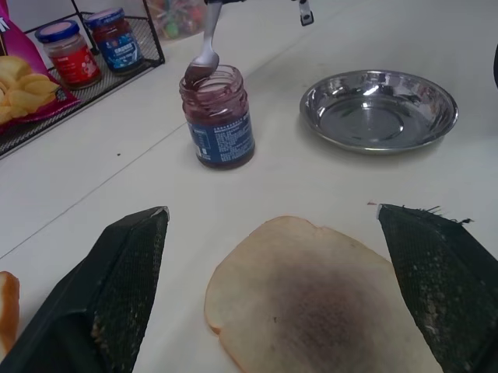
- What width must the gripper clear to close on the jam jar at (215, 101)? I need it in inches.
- It measures about 2.1 inches.
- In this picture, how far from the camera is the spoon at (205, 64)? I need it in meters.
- 0.250 meters or so.
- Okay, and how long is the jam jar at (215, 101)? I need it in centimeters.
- 8.2 centimeters.
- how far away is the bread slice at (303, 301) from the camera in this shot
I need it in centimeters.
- Somewhere near 17.9 centimeters.
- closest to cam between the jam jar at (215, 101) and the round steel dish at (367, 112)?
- The jam jar is nearer.
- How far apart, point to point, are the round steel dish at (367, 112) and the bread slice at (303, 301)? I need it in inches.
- That's roughly 8.6 inches.
